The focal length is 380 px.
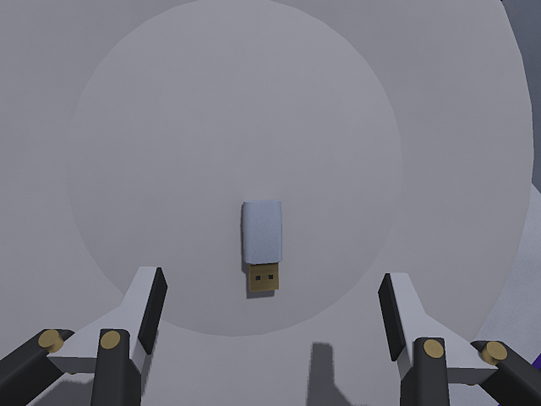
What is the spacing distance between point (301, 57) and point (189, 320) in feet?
0.38

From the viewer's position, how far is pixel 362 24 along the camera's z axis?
0.15m

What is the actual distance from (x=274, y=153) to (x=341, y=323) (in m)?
0.08

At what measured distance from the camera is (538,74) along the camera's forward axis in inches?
7.11

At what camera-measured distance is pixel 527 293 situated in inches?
7.64

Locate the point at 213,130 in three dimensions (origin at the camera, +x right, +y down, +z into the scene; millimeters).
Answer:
(-23, -29, 149)

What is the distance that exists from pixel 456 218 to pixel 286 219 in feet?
0.25

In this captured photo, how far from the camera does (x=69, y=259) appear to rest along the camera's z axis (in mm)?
141

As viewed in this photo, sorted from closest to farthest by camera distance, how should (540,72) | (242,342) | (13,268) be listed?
(13,268) < (242,342) < (540,72)

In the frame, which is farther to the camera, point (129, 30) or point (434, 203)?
point (434, 203)

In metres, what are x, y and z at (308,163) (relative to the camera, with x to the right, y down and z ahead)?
(0.016, -0.017, 0.158)

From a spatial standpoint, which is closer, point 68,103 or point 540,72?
point 68,103

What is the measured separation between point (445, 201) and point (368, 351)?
0.243 feet

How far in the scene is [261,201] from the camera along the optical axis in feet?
0.49

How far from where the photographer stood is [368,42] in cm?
15.6

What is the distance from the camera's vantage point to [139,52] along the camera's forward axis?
14.0 cm

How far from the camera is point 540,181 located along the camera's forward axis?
18.8 cm
